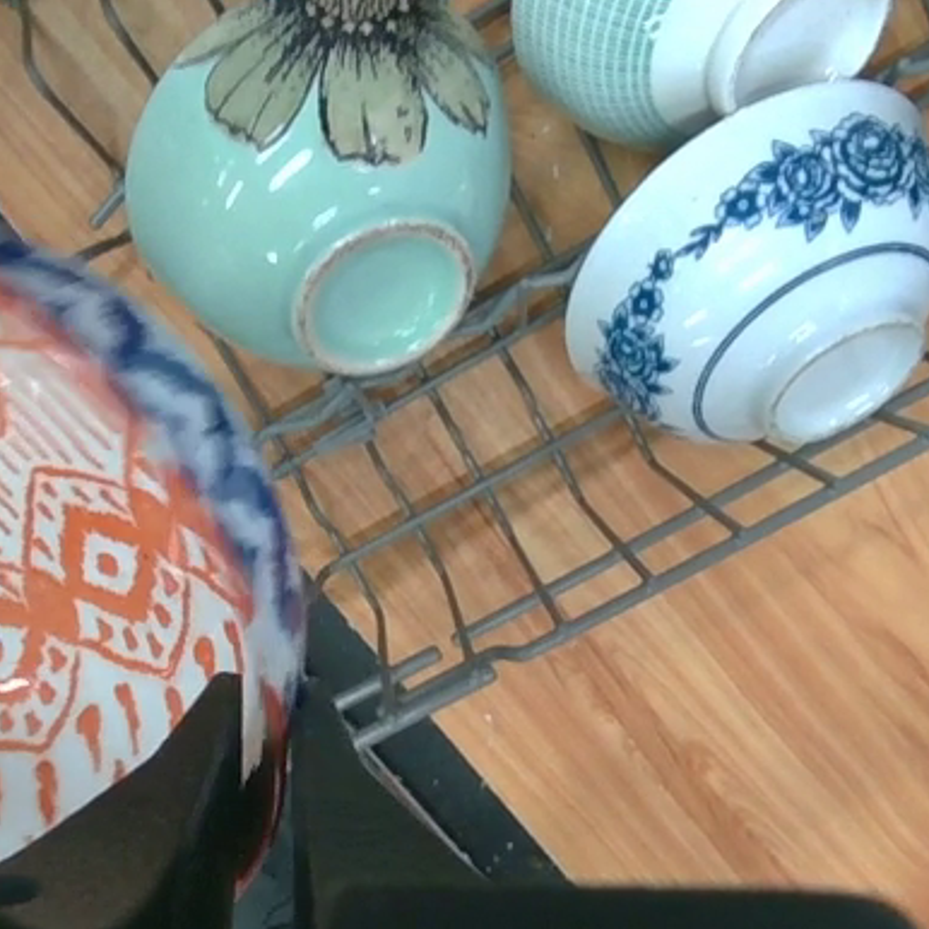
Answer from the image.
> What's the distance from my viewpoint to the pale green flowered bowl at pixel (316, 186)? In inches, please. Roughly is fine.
10 in.
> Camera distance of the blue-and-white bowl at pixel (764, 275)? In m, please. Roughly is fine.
0.27 m.
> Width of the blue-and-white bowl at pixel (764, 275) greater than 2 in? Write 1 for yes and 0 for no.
1
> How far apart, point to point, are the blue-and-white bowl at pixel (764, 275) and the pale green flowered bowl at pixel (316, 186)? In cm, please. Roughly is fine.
12 cm.
